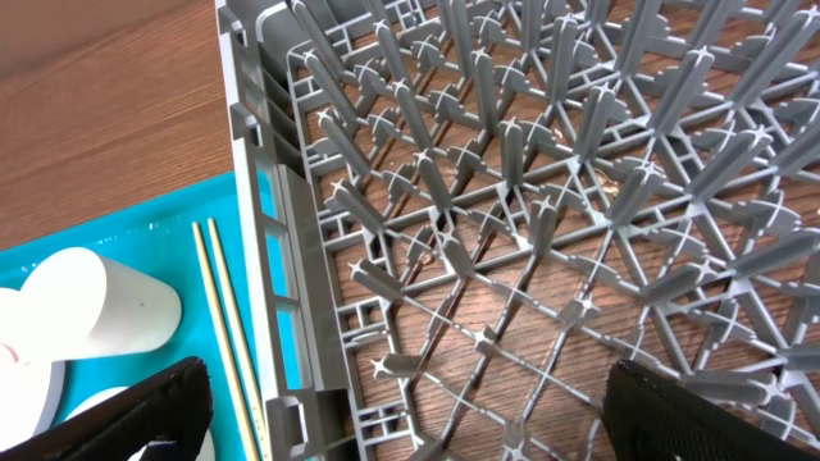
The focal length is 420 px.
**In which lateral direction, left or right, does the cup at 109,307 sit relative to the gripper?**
left

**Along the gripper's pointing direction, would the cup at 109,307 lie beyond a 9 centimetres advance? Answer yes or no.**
Yes

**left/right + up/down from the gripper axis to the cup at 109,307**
Left 20.0 centimetres, then down 9.2 centimetres

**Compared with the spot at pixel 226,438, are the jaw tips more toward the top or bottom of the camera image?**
Top

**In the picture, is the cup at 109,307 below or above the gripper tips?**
Above

